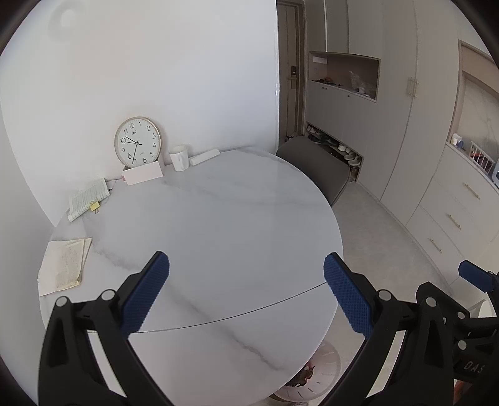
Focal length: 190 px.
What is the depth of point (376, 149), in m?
1.435
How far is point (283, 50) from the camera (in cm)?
196.8
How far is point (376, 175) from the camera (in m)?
1.521
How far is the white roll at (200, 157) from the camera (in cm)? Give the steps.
Real size ≈ 15.6 cm
Endpoints: (189, 162), (219, 151)
Apparent size = √((219 - 189)² + (162 - 151)²) = 32 px
Depth = focal length · real size / apparent size = 190 · 15.6 / 32 = 92.6 cm
